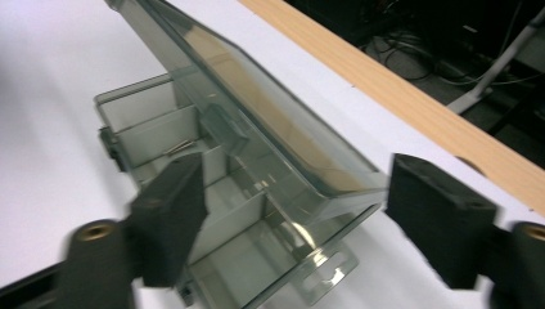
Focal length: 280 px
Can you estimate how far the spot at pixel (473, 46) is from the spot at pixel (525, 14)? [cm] 34.7
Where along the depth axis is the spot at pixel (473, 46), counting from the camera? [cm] 154.6
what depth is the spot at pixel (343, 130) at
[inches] 11.1
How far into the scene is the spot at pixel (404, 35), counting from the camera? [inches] 66.3
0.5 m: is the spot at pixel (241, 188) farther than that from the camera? no
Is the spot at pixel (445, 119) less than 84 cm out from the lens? yes
